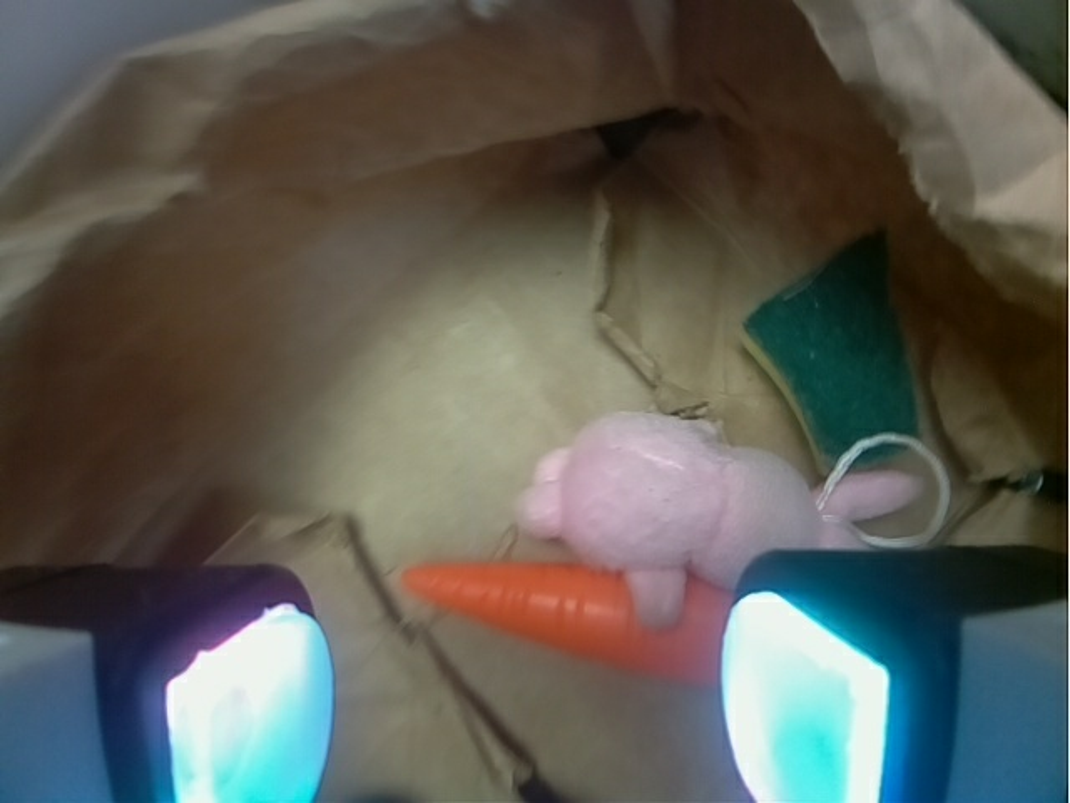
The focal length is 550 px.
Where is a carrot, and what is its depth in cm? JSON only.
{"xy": [574, 609], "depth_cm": 14.8}
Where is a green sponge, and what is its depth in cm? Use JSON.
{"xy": [826, 338], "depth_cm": 14.3}
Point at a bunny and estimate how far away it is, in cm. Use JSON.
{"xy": [647, 494], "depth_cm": 13.1}
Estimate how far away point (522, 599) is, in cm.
15.1
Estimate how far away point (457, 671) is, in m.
0.161
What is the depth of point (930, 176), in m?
0.080
